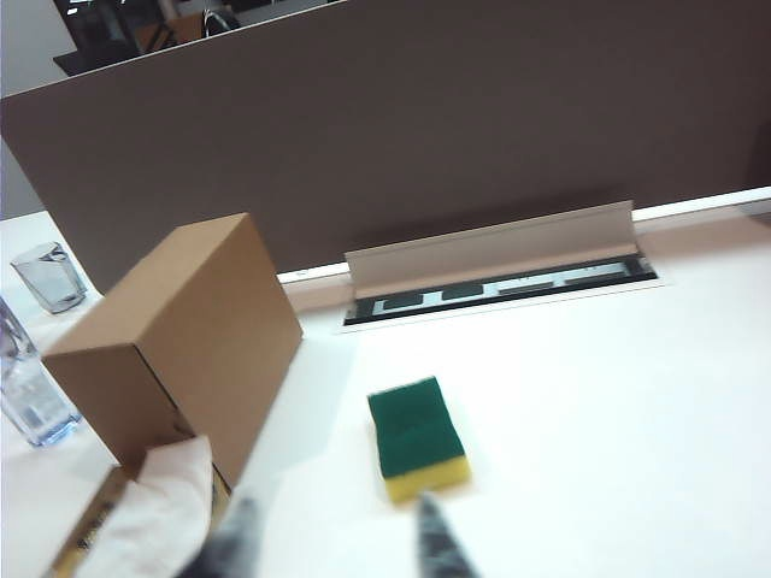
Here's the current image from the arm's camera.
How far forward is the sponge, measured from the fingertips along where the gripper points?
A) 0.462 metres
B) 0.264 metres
B

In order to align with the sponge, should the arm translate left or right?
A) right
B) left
A

